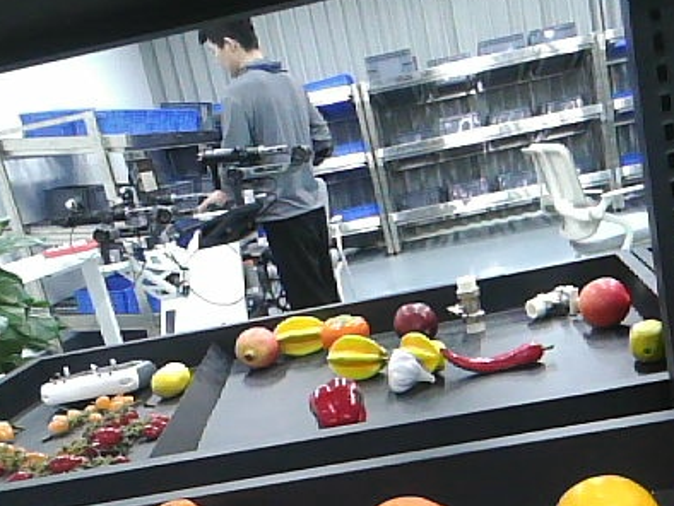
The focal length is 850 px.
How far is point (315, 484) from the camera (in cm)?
83.2
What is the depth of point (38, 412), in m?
1.554
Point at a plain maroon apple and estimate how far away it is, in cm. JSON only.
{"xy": [603, 300], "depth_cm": 132.1}
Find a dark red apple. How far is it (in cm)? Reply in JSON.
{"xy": [416, 317], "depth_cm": 146.6}
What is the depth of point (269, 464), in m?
0.943
